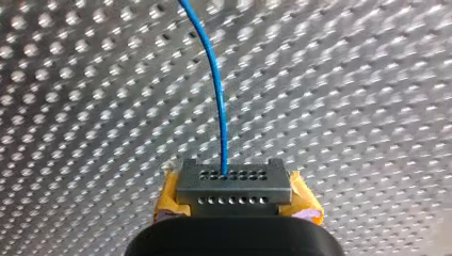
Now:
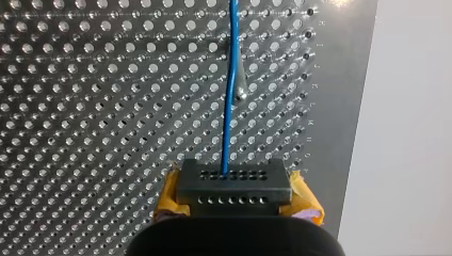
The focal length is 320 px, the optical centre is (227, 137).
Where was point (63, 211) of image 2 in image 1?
[140, 108]
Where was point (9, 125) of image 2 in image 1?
out of view
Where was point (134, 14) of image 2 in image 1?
out of view
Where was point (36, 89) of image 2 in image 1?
out of view
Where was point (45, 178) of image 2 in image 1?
[111, 55]
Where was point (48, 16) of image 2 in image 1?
out of view
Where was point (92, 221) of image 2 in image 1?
[182, 121]
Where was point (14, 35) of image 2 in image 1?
out of view
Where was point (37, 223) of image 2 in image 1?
[105, 128]
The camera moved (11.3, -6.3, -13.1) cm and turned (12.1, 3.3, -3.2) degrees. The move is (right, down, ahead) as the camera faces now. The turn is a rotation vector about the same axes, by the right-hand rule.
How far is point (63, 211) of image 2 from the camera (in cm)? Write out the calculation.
Match in image 1: (140, 108)
Lens distortion: small
Without the rotation = (140, 108) rotated by (-12.1, -3.3, 3.2) degrees = (120, 170)
Disparity in x = 120 - 63 = 57 px
Pixels from centre = 120 - 227 = -107 px
Depth = (focal length * move right - pixels from centre * move ahead) / disparity = (320 * 11.3 - (-107) * (-13.1)) / 57 = (3616 - 1401.7) / 57 = 2214.3 / 57 = 38.8 cm
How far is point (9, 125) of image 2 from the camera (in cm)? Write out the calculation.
Match in image 1: out of view, so can't triangulate
Depth by eye ~ 34.7 cm
